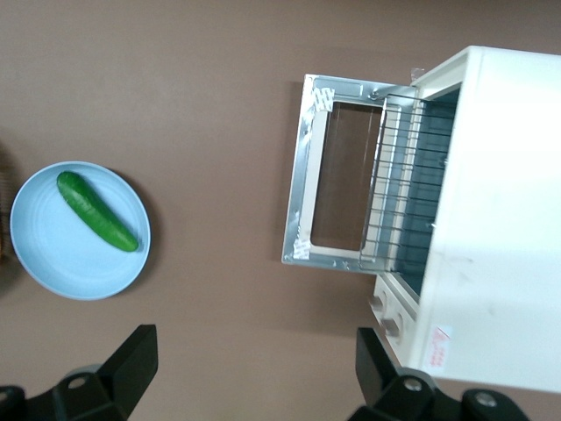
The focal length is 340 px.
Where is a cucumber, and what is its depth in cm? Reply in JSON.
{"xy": [74, 189], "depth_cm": 50.6}
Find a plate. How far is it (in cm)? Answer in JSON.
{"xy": [67, 258], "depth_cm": 56.0}
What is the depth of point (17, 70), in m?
0.524
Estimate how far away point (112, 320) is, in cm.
58.4
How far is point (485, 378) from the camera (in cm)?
38.0
